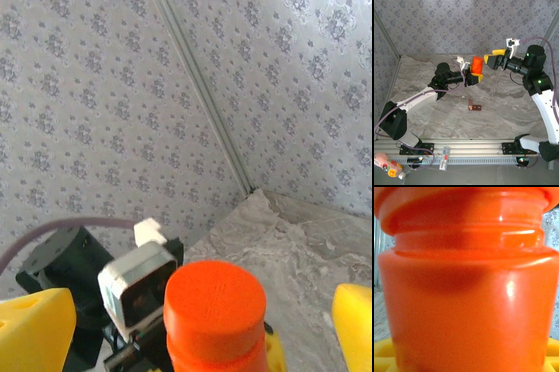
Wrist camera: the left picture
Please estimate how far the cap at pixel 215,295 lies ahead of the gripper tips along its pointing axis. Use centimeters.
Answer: 4.0
